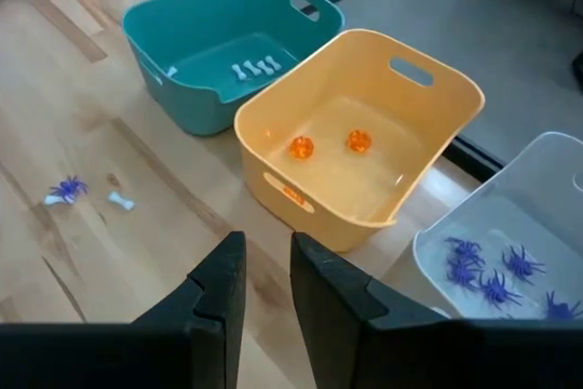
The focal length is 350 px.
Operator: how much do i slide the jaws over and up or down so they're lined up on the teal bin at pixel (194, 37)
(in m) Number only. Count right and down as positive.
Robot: -0.066, -0.082
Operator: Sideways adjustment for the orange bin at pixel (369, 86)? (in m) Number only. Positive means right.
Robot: 0.127
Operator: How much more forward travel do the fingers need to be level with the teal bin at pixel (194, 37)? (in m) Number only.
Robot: 0.356
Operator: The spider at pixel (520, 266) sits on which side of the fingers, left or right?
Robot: right
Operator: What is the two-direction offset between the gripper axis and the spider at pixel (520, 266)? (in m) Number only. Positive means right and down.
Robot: 0.227, 0.107
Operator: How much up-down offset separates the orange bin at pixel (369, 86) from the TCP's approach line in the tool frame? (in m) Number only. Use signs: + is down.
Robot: -0.030
